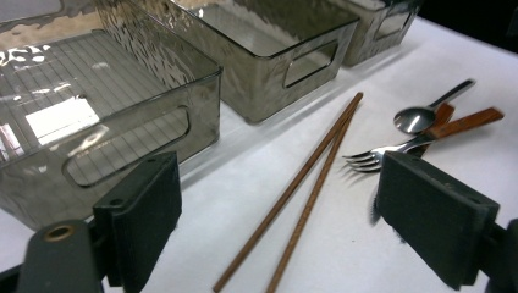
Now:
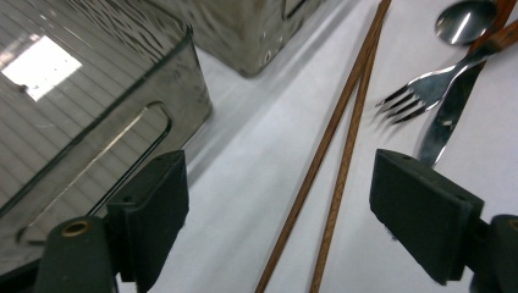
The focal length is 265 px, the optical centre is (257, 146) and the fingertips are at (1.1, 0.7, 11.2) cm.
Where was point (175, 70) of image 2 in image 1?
[205, 90]
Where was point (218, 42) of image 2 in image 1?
[235, 95]
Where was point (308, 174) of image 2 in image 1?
[283, 194]
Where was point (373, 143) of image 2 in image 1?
[339, 185]
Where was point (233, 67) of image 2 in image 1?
[241, 115]
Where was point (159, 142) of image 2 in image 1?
[175, 142]
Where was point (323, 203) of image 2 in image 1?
[292, 219]
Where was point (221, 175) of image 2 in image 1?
[214, 184]
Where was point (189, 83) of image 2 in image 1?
[210, 105]
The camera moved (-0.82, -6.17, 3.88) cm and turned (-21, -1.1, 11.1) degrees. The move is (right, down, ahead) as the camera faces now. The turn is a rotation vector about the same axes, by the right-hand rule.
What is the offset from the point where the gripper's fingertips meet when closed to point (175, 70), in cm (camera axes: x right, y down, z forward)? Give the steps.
Same point in image 1: (205, 90)
Lens distortion: small
With the camera's turn undone = (205, 90) rotated by (21, 1.1, -11.1) degrees = (181, -11)
Parallax in y = -11 − 70 = -81 px
Pixels from centre = -11 − 146 = -157 px
Depth = (focal length × move down − pixels from centre × move ahead) / parallax = (265 × (-6.17) − (-157) × 3.88) / (-81) = (-1635.05 − (-609.16)) / (-81) = -1025.89 / (-81) = 12.7 cm
Right of the camera = (x − centre x) × depth / focal length = (175 − 257) × 12.7 / 265 = -3.9 cm
Down from the camera = (y − centre y) × depth / focal length = (70 − 146) × 12.7 / 265 = -3.6 cm
Offset = (right, down, depth) − fingertips = (-3.9, -3.6, 12.7) − (1.1, 0.7, 11.2) = (-5.0, -4.3, 1.5) cm
If I closed now, would that point be between the fingertips? no
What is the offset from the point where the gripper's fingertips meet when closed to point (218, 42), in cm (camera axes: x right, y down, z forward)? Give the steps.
Same point in image 1: (235, 95)
Lens distortion: small
With the camera's turn undone = (235, 95) rotated by (21, 1.1, -11.1) degrees = (216, -12)
Parallax in y = -12 − 42 = -54 px
Pixels from centre = -12 − 146 = -158 px
Depth = (focal length × move down − pixels from centre × move ahead) / parallax = (265 × (-6.17) − (-158) × 3.88) / (-54) = (-1635.05 − (-613.04)) / (-54) = -1022.01 / (-54) = 18.9 cm
Right of the camera = (x − centre x) × depth / focal length = (218 − 257) × 18.9 / 265 = -2.8 cm
Down from the camera = (y − centre y) × depth / focal length = (42 − 146) × 18.9 / 265 = -7.4 cm
Offset = (right, down, depth) − fingertips = (-2.8, -7.4, 18.9) − (1.1, 0.7, 11.2) = (-3.9, -8.1, 7.7) cm
If I closed now, would that point be between the fingertips? no
